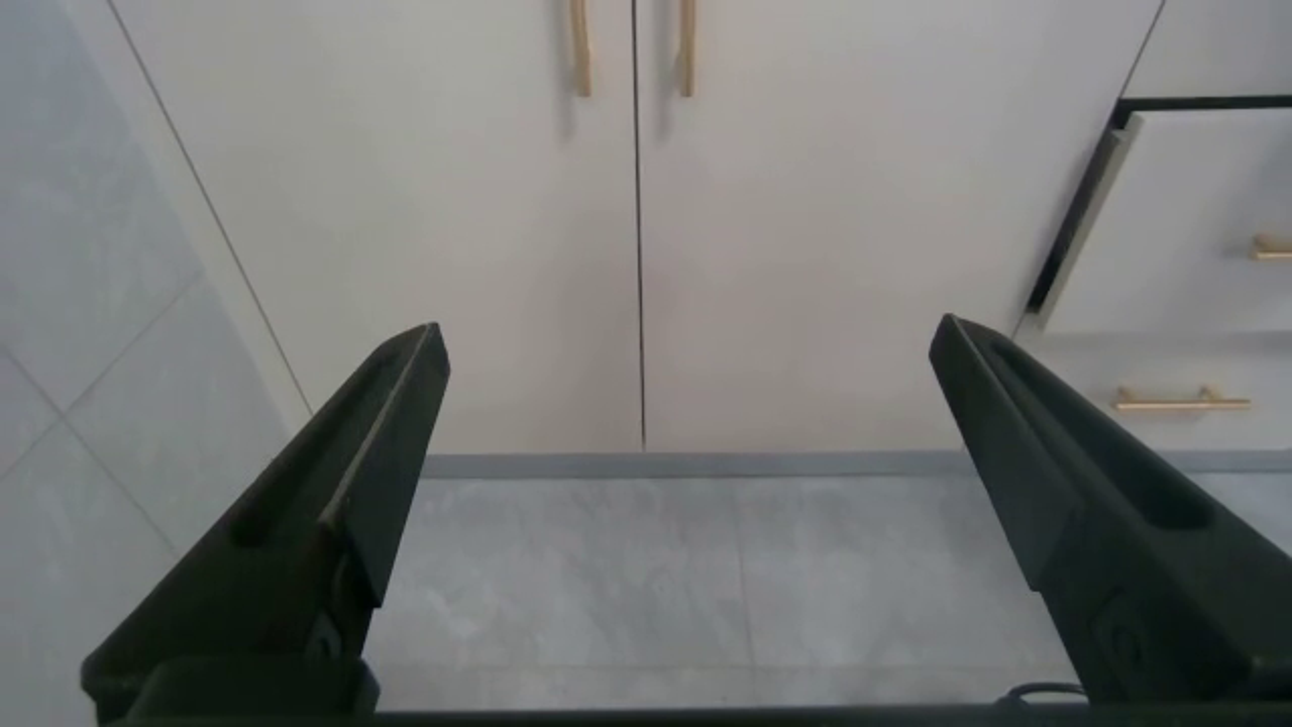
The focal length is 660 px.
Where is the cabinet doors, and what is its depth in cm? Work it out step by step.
Pixel: (810, 202)
Endpoints: (642, 225), (1056, 225)
Size in the image = 1056 − 642 = 414 px
Actual size ≈ 40.1 cm
Distance = focal length × actual size ÷ size in the image = 660 × 40.1 ÷ 414 = 63.9 cm
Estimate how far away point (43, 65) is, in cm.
46.9
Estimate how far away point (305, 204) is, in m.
0.601
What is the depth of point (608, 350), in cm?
73.8
